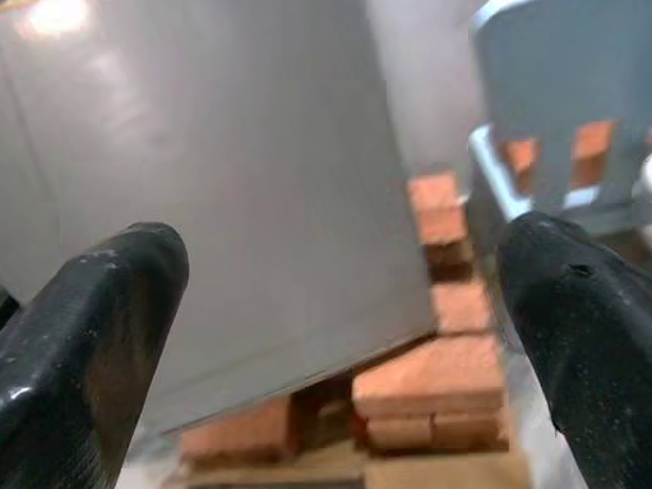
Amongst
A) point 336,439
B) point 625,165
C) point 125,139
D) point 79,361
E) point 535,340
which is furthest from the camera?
point 336,439

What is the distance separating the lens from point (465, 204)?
111.0cm

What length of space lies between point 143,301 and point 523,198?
0.782 metres

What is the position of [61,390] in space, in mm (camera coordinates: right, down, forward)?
(-30, 17, 58)

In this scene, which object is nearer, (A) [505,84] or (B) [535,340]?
(B) [535,340]

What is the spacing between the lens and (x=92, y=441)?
0.216ft

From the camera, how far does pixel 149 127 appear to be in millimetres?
496

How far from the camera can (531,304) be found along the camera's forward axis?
89 mm

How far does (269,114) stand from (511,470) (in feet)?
1.984

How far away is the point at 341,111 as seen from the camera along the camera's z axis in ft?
1.669

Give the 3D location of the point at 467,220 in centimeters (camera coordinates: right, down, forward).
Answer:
(30.2, -5.3, 110.8)

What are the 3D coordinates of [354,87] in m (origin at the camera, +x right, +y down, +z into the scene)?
(0.027, -0.152, 0.493)

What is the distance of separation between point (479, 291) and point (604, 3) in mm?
435

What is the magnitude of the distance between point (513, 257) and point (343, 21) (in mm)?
408

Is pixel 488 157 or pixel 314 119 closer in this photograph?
pixel 314 119

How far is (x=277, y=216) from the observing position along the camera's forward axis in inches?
23.10

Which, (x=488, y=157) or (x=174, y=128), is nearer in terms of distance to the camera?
(x=174, y=128)

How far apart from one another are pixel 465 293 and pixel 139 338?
77.4cm

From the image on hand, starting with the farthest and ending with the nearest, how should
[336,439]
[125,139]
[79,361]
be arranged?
[336,439] > [125,139] > [79,361]

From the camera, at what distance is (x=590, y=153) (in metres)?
0.670

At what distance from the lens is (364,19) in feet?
1.483

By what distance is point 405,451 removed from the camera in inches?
32.24
